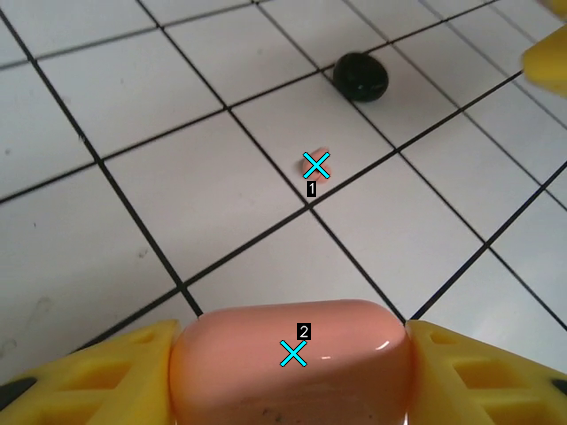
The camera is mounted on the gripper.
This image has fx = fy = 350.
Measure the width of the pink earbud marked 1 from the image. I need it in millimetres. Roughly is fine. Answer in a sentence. The real width of the pink earbud marked 1 is roughly 20 mm.
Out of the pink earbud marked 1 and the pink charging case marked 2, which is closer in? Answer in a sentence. The nearer to the camera, of the pink earbud marked 1 and the pink charging case marked 2, is the pink charging case.
